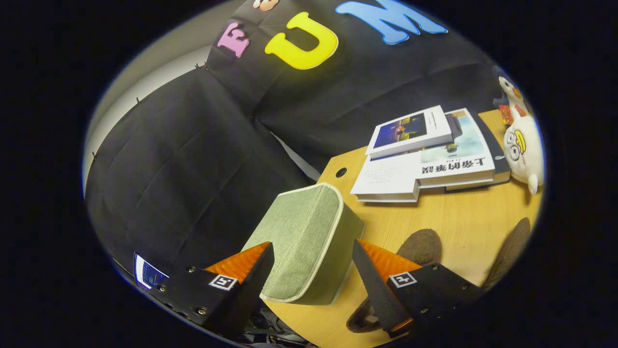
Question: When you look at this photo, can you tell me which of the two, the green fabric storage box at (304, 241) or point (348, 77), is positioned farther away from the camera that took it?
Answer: point (348, 77)

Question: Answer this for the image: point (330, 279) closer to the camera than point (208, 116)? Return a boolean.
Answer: true

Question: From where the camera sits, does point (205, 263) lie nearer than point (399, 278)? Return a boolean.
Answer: false

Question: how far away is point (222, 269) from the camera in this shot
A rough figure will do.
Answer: 8 centimeters

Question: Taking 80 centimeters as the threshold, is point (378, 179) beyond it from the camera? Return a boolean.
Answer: false

